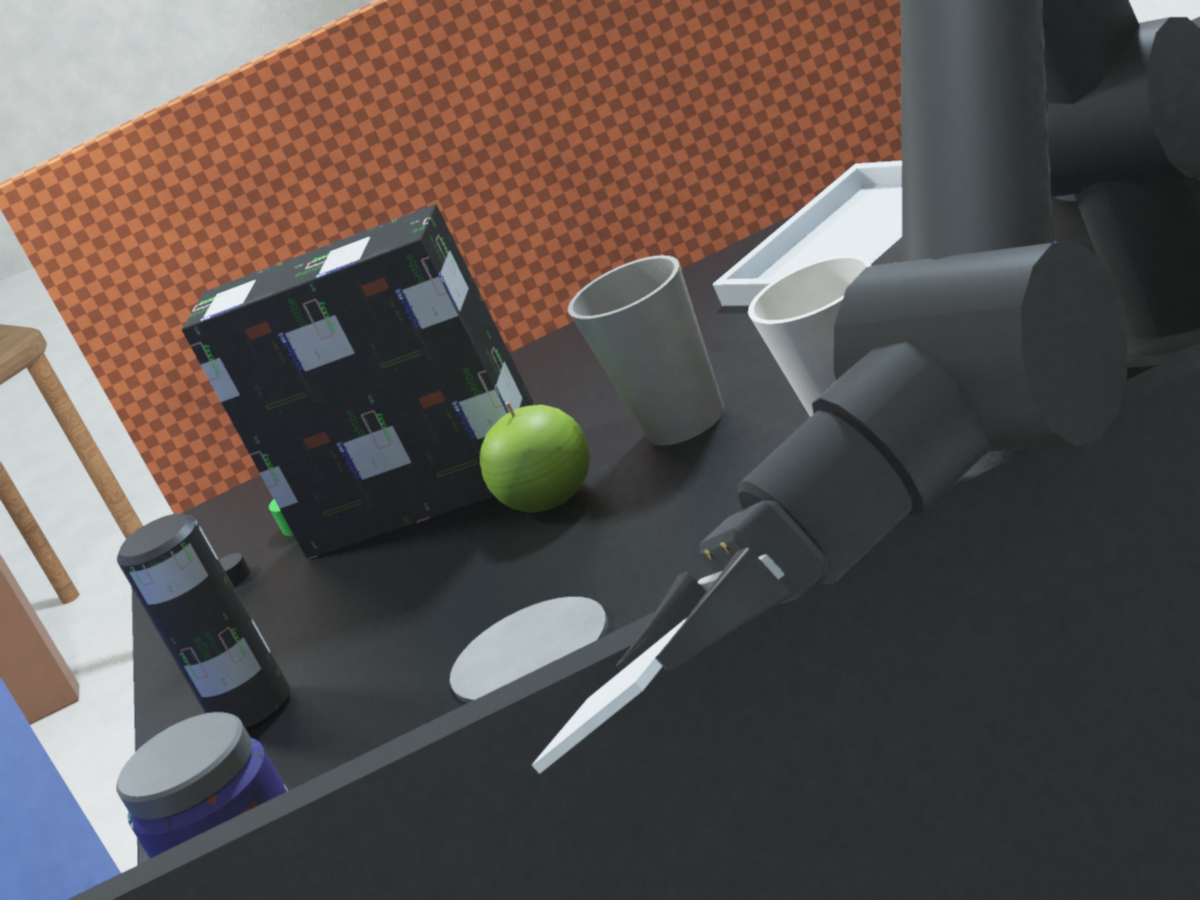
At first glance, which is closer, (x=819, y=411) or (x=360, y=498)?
(x=819, y=411)

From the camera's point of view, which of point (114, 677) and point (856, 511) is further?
point (114, 677)

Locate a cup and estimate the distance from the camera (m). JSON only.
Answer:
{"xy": [651, 347], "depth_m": 1.594}

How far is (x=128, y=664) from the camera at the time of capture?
327.9 cm

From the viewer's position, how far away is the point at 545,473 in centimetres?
158.8

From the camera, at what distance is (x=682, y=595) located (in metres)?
1.103

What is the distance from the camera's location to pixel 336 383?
5.424ft

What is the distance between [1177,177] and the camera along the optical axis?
4.381ft

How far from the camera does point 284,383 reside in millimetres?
1657

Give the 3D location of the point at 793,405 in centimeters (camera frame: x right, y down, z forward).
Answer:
(12.4, -2.9, 160.8)

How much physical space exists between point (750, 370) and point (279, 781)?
0.538 meters

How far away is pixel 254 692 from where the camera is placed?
1517 mm

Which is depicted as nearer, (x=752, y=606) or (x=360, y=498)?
(x=752, y=606)

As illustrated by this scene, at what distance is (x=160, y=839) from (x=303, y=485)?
0.483m

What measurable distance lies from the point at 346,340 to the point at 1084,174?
520 mm

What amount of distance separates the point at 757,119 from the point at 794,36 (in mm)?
79

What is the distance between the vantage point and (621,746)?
1.147 m

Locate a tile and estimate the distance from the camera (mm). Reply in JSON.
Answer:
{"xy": [605, 703], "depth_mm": 1016}

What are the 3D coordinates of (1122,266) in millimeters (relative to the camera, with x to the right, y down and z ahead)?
(289, -101, 1383)
